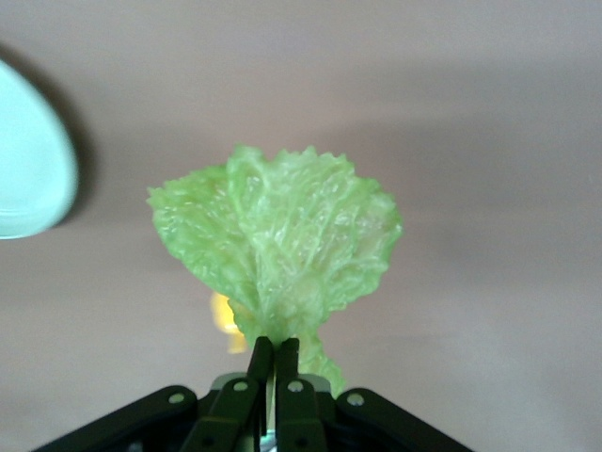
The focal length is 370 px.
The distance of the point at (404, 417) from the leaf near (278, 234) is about 76 millimeters.
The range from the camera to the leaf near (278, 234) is 144 millimeters.
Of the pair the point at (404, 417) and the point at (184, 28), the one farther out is the point at (184, 28).
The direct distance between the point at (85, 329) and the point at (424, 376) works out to 489 millimeters.
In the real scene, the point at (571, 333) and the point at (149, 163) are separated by 591 millimeters, point to point.
